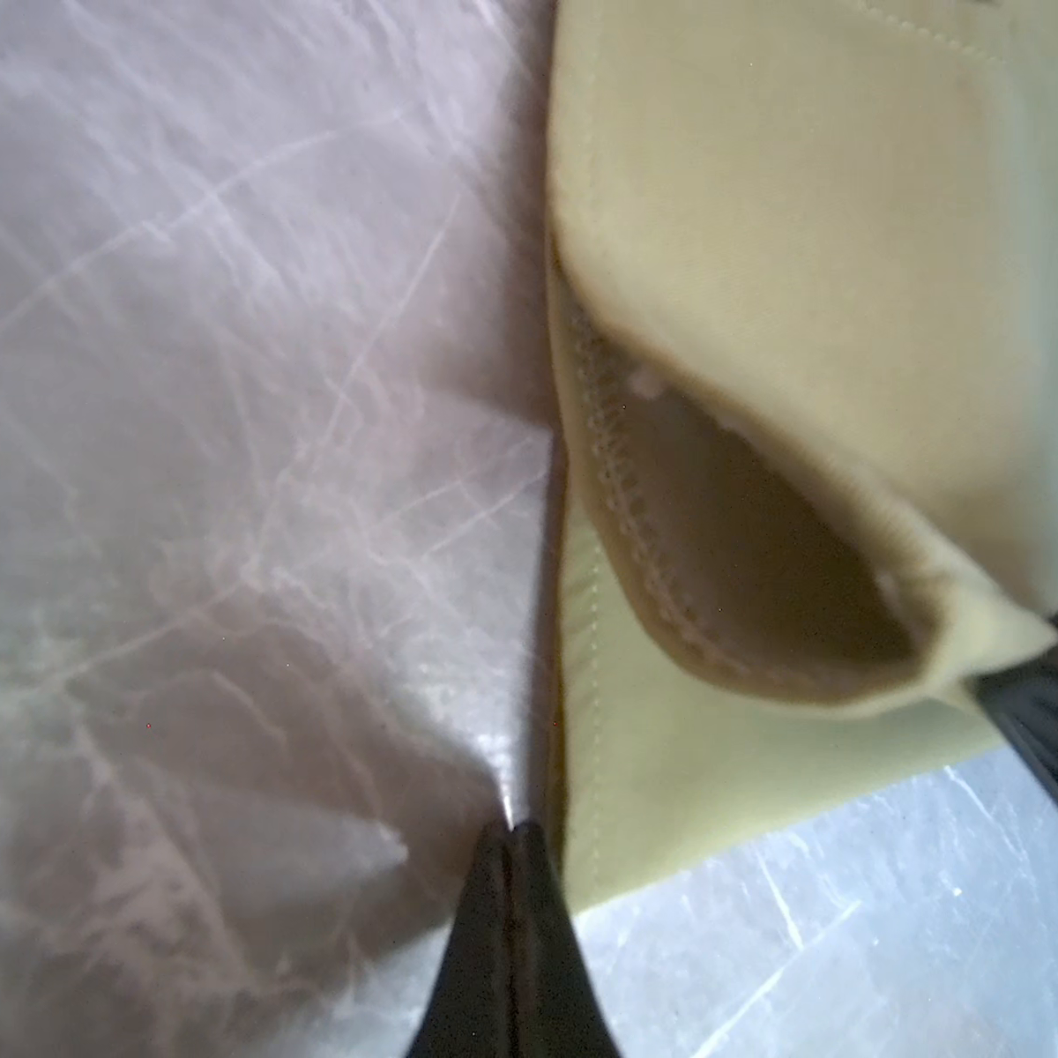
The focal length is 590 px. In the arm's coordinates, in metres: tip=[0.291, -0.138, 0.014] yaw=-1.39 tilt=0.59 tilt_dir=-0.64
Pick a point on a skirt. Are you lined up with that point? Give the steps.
Skirt: pixel (831, 230)
Spot straight below the gripper: (494, 845)
Gap right in the image ≈ 0.057 m
Gap up in the image ≈ 0.096 m
Image right, in the arm's axes = (cos(yaw), sin(yaw)) = (cos(-1.39), sin(-1.39)) = (0.180, -0.984)
Image up, in the arm's axes = (-sin(yaw), cos(yaw)) = (0.984, 0.180)
Move = gap right · image right + gap up · image up = 0.057 · (0.180, -0.984) + 0.096 · (0.984, 0.180) = (0.105, -0.039) m
Goal = tip + move = (0.291, -0.138) + (0.105, -0.039) = (0.396, -0.177) m
Length of the move = √(0.105² + (-0.039)²) = 0.112 m
Lined up (within 0.02 m)? 0.112 ≥ 0.02, so no
